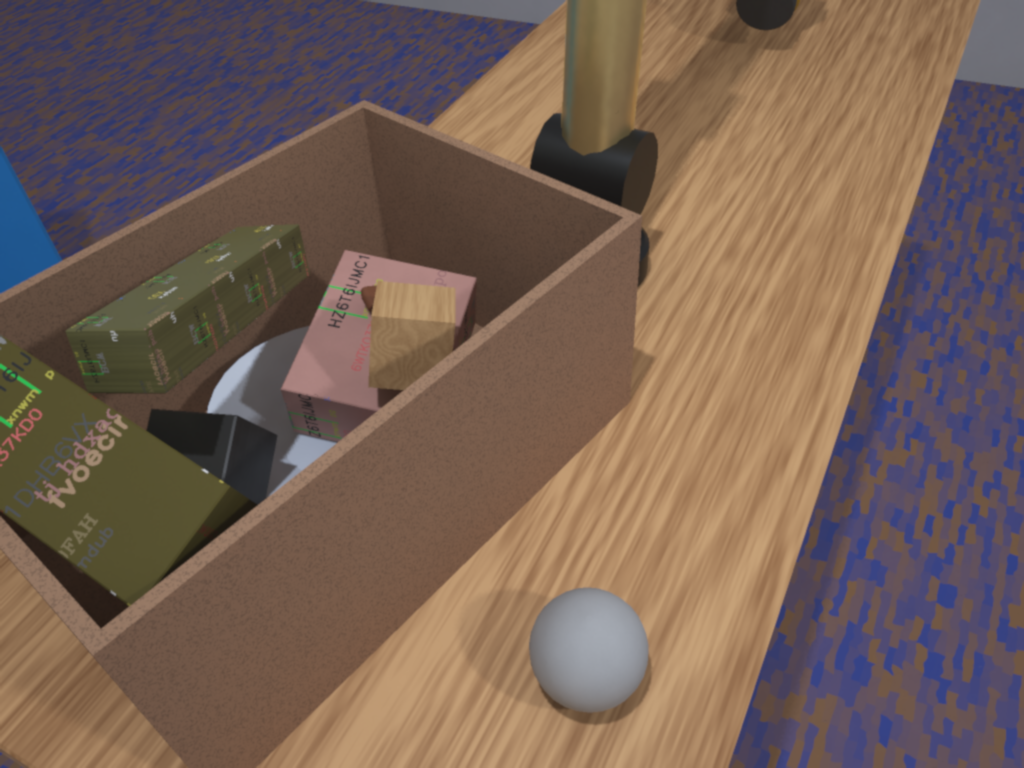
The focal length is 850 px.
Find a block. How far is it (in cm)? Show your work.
Pixel: (409, 332)
Endpoints: (371, 334), (453, 339)
Span in pixels = √((453 − 371)² + (339 − 334)²) = 82 px
Real span ≈ 4.9 cm
Depth = focal length × real span / span in pixels = 850 × 4.9 / 82 = 50.8 cm
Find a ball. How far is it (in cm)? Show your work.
Pixel: (588, 649)
Endpoints: (545, 606), (631, 692)
Span in pixels = √((631 − 545)² + (692 − 606)²) = 122 px
Real span ≈ 6.4 cm
Depth = focal length × real span / span in pixels = 850 × 6.4 / 122 = 44.6 cm
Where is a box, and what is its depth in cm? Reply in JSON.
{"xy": [187, 311], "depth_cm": 45.2}
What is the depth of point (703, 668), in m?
0.502
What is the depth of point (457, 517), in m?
0.525
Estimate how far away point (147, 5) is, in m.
3.761
